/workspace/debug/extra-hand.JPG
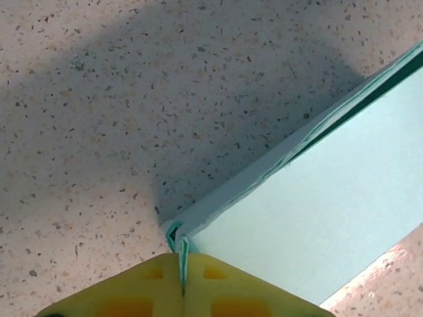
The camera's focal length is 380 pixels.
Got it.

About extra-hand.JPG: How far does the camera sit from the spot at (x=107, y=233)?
20.6 cm
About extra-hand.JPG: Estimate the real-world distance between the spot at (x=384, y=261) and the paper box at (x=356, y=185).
13.9 cm
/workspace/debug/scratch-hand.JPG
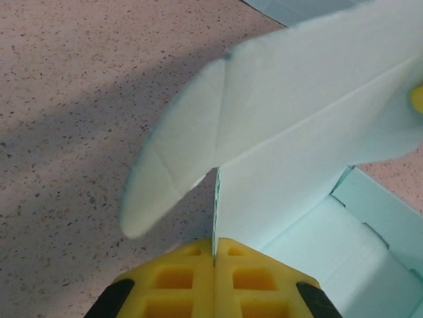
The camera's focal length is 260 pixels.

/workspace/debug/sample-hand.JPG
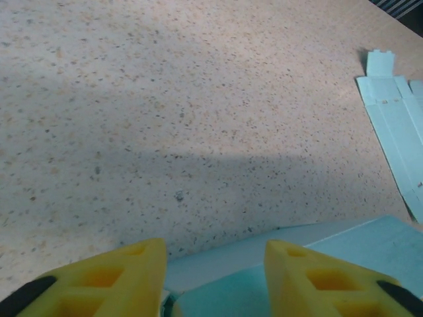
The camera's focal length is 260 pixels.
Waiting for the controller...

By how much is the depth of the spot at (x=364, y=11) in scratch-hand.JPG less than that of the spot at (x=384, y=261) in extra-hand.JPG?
15.6 cm
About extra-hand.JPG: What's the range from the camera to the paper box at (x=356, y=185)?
11.7 cm
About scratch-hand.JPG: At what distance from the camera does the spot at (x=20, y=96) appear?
22.1 cm
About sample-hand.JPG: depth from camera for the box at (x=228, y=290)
8.9 cm
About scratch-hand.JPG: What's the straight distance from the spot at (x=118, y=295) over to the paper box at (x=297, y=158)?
9.2 cm
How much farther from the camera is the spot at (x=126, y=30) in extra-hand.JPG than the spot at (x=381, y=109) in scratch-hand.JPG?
6.3 cm
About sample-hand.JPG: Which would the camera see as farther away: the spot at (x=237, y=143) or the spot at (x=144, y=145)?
the spot at (x=237, y=143)
